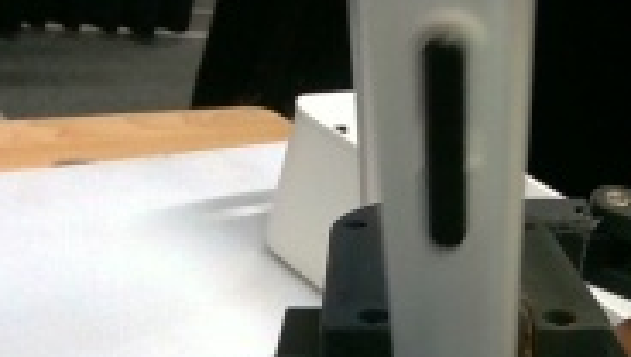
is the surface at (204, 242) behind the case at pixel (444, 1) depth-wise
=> Yes
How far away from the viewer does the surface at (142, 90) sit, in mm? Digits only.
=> 2340
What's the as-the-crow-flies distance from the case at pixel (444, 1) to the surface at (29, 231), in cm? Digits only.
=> 38.6
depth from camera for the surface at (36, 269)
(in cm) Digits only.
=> 37.3
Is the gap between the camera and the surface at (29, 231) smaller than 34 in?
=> Yes
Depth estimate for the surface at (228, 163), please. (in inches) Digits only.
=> 21.6
